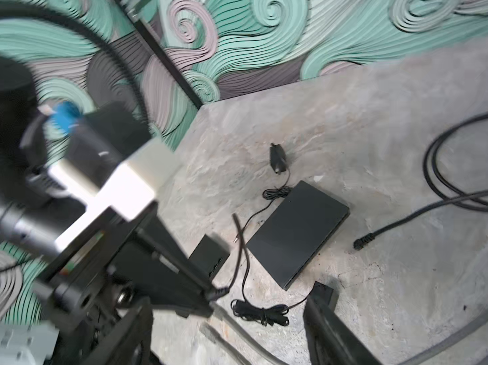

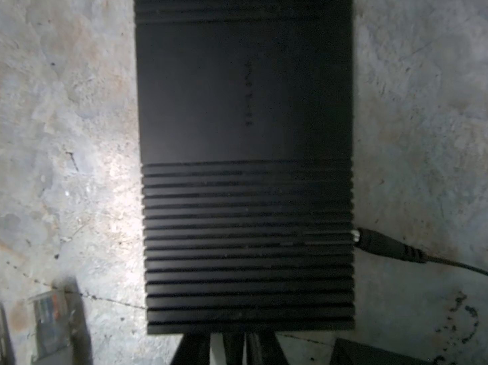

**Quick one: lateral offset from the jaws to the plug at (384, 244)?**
Right 6.4 centimetres

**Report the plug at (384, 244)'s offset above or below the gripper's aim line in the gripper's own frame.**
Up 2.5 centimetres

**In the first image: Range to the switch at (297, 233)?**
37.9 centimetres

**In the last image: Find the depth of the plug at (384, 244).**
9.1 centimetres

